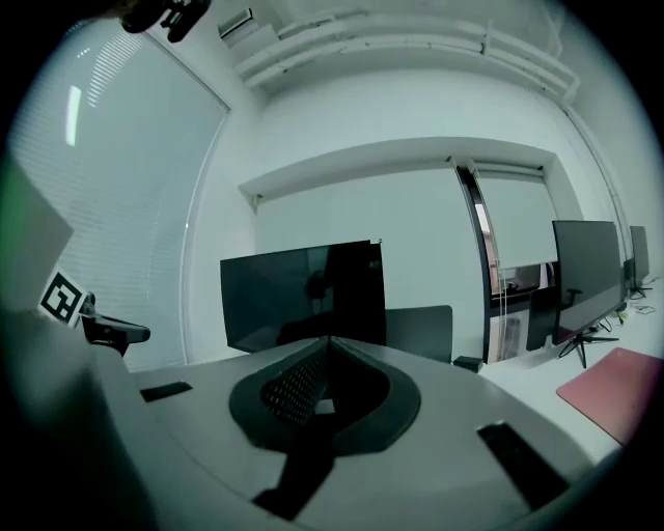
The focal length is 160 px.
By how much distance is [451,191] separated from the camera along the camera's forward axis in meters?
0.661

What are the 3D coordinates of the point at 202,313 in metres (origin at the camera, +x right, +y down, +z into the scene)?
(-0.650, 0.255, 0.642)

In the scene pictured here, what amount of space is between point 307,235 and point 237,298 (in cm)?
49.7

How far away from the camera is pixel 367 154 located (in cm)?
73.1

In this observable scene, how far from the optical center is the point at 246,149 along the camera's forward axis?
0.965 metres

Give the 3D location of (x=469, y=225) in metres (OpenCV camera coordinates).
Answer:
(0.685, -0.188, 0.619)

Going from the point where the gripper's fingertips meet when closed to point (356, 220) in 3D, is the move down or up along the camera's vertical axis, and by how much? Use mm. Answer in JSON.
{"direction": "up", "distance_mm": 278}

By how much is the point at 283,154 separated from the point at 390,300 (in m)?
1.027

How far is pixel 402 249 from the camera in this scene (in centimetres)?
71.0

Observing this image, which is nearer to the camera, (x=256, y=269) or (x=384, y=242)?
(x=256, y=269)

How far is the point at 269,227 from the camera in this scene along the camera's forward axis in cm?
97.1

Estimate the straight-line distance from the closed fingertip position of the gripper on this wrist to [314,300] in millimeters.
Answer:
334

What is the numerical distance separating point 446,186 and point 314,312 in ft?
2.922

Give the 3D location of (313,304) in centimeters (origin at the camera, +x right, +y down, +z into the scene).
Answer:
(-5.0, 11.7, 43.5)

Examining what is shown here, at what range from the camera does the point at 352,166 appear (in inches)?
32.36

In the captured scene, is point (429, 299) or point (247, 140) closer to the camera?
point (429, 299)

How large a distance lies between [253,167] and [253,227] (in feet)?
1.378

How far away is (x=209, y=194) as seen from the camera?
71.4 centimetres

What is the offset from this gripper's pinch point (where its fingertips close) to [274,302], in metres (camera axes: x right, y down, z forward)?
(-0.175, 0.072, 0.370)

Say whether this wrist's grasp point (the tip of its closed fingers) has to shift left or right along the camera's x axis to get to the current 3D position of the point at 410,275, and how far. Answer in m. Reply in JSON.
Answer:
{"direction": "right", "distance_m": 0.374}

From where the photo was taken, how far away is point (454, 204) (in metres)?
0.651

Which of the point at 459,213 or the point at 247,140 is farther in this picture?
the point at 247,140

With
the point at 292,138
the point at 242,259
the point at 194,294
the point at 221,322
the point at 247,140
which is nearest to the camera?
the point at 242,259

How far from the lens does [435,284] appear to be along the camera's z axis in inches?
25.29

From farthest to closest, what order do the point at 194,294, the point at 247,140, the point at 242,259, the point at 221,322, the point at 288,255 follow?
1. the point at 247,140
2. the point at 221,322
3. the point at 194,294
4. the point at 242,259
5. the point at 288,255

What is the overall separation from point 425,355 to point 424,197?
72.0cm

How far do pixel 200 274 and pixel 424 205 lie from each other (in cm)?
118.7
